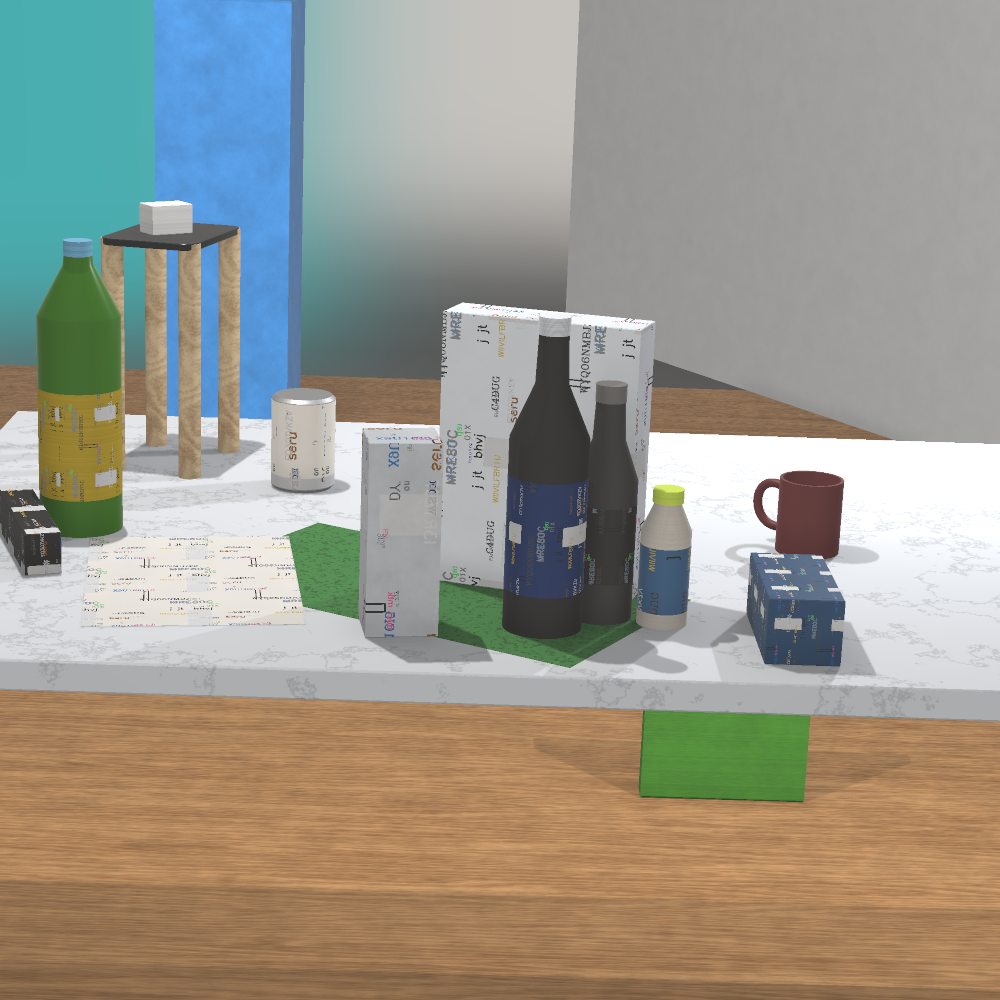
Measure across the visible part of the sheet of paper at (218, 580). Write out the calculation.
Actual size ~ 20.9 cm
Edges: (86, 582), (297, 580)
Apparent size = sqrt((297 - 86)**2 + (582 - 580)**2) = 211 px
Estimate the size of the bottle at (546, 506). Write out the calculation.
Actual size ~ 30.6 cm
Edges: (540, 638), (555, 313)
Apparent size = sqrt((555 - 540)**2 + (638 - 313)**2) = 325 px
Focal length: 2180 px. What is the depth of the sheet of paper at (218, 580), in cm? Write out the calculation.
Depth = focal length * actual size / apparent size = 2180 * 20.9 / 211 = 215.9 cm
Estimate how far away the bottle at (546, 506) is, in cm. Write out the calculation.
Depth = focal length * actual size / apparent size = 2180 * 30.6 / 325 = 205.3 cm
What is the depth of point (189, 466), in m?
2.565
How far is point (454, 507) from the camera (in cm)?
219.3
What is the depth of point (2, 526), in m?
2.314
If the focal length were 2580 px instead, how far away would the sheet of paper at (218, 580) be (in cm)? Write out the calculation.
Depth = focal length * actual size / apparent size = 2580 * 20.9 / 211 = 255.6 cm
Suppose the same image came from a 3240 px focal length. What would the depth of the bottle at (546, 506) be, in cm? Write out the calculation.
Depth = focal length * actual size / apparent size = 3240 * 30.6 / 325 = 305.1 cm
